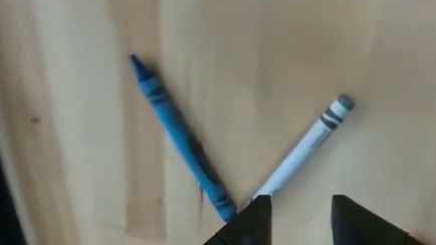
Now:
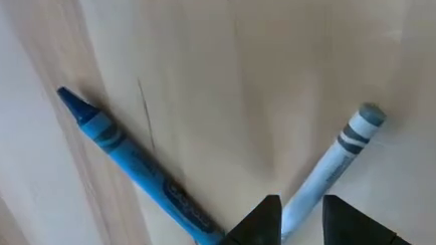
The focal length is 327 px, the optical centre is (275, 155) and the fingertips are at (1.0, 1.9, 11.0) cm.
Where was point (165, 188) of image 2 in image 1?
[188, 142]
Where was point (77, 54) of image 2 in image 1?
[148, 32]
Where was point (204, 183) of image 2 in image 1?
[218, 142]
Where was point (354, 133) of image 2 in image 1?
[332, 113]
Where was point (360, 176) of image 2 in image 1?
[335, 150]
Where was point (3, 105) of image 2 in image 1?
[84, 62]
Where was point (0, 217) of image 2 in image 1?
[52, 155]
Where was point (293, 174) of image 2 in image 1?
[286, 140]
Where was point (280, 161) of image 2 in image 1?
[276, 128]
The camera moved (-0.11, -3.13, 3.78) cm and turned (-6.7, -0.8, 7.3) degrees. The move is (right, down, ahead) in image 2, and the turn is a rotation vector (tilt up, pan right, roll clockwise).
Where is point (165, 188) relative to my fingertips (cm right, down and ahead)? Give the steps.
In image 1: (188, 142)
Lens distortion: small
Corrected for the turn = (188, 142) rotated by (6.7, 0.8, -7.3) degrees = (189, 115)
Disparity in y = 115 - 188 = -73 px
Pixels from centre = 115 - 155 = -40 px
Depth = (focal length * move down - pixels from centre * move ahead) / disparity = (327 * (-3.13) - (-40) * 3.78) / (-73) = (-1023.51 - (-151.2)) / (-73) = -872.31 / (-73) = 11.9 cm
Right of the camera = (x - centre x) * depth / focal length = (165 - 275) * 11.9 / 327 = -4.0 cm
Down from the camera = (y - centre y) * depth / focal length = (188 - 155) * 11.9 / 327 = 1.2 cm
From the fingertips = (right, down, depth) - fingertips = (-4.0, 1.2, 11.9) - (1.0, 1.9, 11.0) = (-5.0, -0.7, 0.9) cm
Would closing now pinch that exact spot? no
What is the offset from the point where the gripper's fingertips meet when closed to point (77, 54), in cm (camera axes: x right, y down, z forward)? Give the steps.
In image 1: (148, 32)
Lens distortion: small
Corrected for the turn = (148, 32) rotated by (6.7, 0.8, -7.3) degrees = (129, 5)
Disparity in x = 129 - 77 = 52 px
Pixels from centre = 129 - 275 = -146 px
Depth = (focal length * move right - pixels from centre * move ahead) / disparity = (327 * (-0.11) - (-146) * 3.78) / 52 = (-35.97 - (-551.88)) / 52 = 515.91 / 52 = 9.9 cm
Right of the camera = (x - centre x) * depth / focal length = (77 - 275) * 9.9 / 327 = -6.0 cm
Down from the camera = (y - centre y) * depth / focal length = (54 - 155) * 9.9 / 327 = -3.1 cm
From the fingertips = (right, down, depth) - fingertips = (-6.0, -3.1, 9.9) - (1.0, 1.9, 11.0) = (-7.0, -5.0, -1.1) cm
Would closing now pinch that exact spot? no
